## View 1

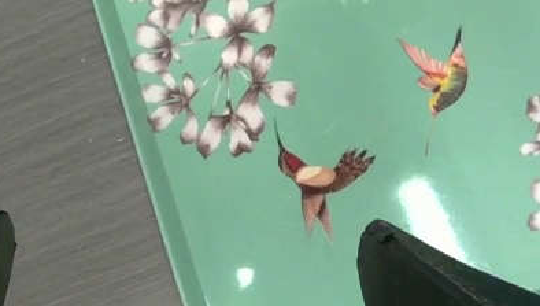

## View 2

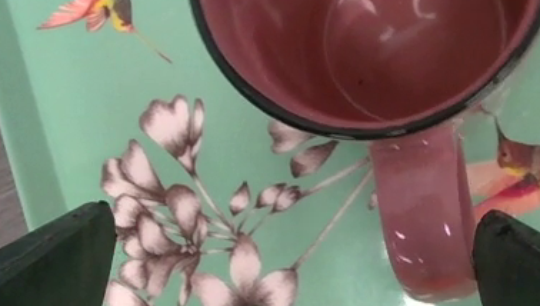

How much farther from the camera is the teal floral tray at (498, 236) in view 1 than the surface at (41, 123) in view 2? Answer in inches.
2.7
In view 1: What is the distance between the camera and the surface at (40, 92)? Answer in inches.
15.8
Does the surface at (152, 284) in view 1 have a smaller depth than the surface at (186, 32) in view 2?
No.
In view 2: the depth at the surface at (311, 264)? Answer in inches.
10.3
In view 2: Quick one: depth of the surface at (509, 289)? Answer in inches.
4.8
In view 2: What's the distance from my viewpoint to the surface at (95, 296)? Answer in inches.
5.5
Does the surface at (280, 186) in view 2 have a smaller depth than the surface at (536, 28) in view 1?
Yes.
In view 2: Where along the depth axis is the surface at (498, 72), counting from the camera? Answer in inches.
5.2
